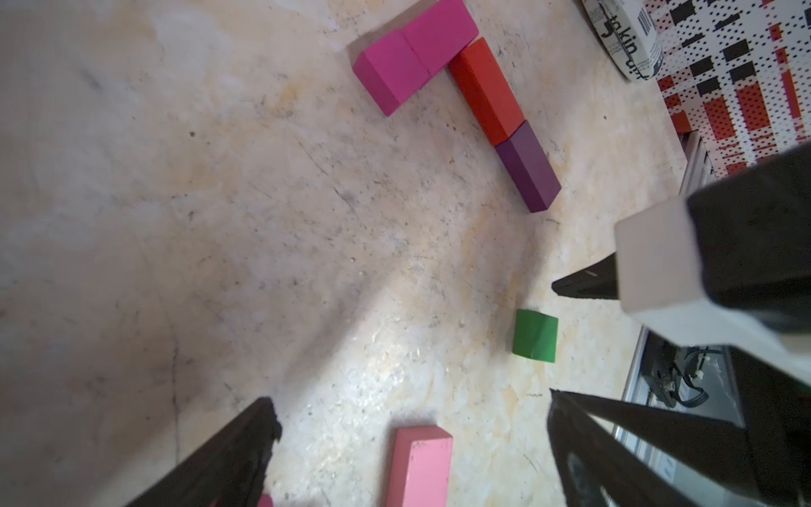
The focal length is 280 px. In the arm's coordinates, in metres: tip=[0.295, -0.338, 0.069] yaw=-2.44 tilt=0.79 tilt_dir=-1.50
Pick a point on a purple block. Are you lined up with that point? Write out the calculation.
Purple block: pixel (522, 155)
Where the gripper would land if lowered vertically: (352, 373)
Gap right in the image ≈ 0.118 m
Gap up in the image ≈ 0.128 m
Image right, in the arm's axes = (cos(yaw), sin(yaw)) = (cos(-2.44), sin(-2.44)) = (-0.764, -0.645)
Image up, in the arm's axes = (-sin(yaw), cos(yaw)) = (0.645, -0.764)
Move = gap right * image right + gap up * image up = 0.118 * (-0.764, -0.645) + 0.128 * (0.645, -0.764) = (-0.008, -0.174) m
Goal = tip + move = (0.295, -0.338) + (-0.008, -0.174) = (0.287, -0.512) m
Length of the move = sqrt((-0.008)^2 + (-0.174)^2) = 0.174 m
Lined up (within 0.02 m)? 0.174 >= 0.02, so no
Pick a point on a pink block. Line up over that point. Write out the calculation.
Pink block: pixel (423, 446)
Where the gripper would land if lowered vertically: (352, 373)
Gap right in the image ≈ 0.034 m
Gap up in the image ≈ -0.034 m
Image right, in the arm's axes = (cos(yaw), sin(yaw)) = (cos(-2.44), sin(-2.44)) = (-0.764, -0.645)
Image up, in the arm's axes = (-sin(yaw), cos(yaw)) = (0.645, -0.764)
Move = gap right * image right + gap up * image up = 0.034 * (-0.764, -0.645) + (-0.034) * (0.645, -0.764) = (-0.048, 0.004) m
Goal = tip + move = (0.295, -0.338) + (-0.048, 0.004) = (0.247, -0.334) m
Length of the move = sqrt((-0.048)^2 + 0.004^2) = 0.048 m
Lined up to begin with (within 0.02 m)? 0.048 >= 0.02, so no
